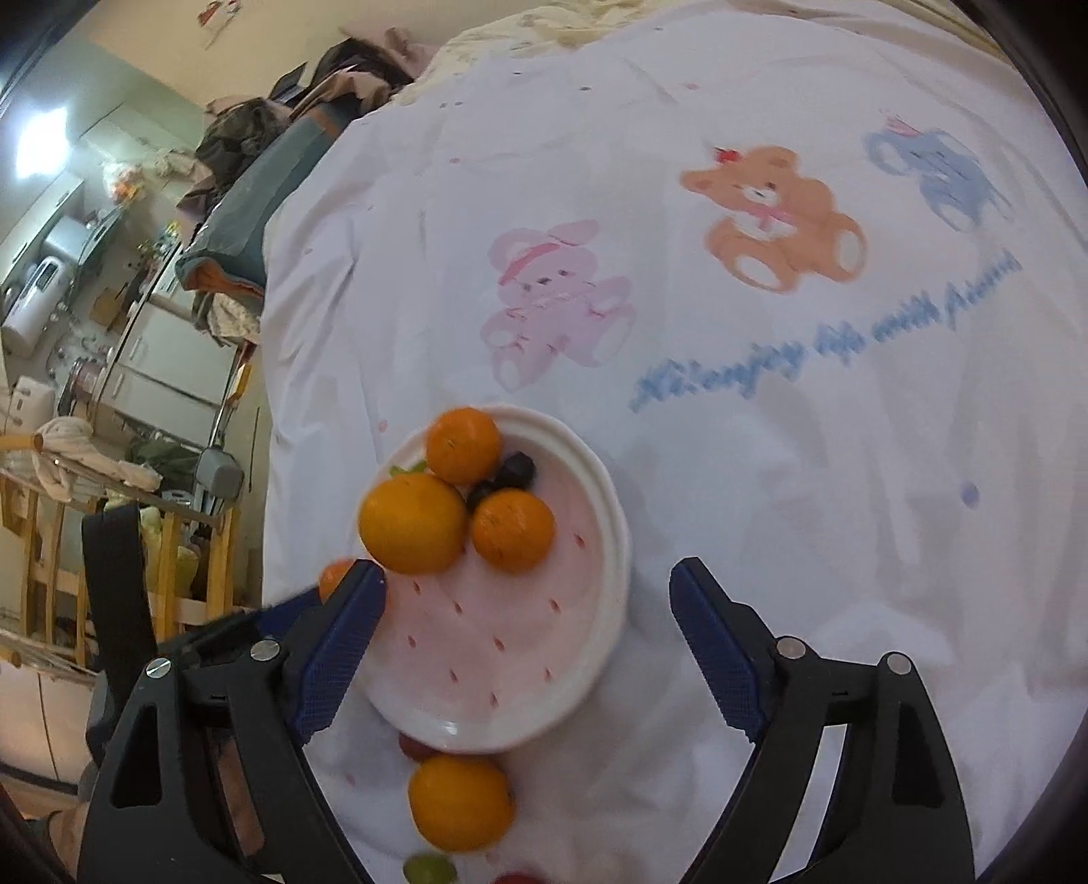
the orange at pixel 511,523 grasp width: 4.3 centimeters
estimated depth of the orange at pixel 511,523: 20.5 centimeters
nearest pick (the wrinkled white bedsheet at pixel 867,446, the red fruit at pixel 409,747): the wrinkled white bedsheet
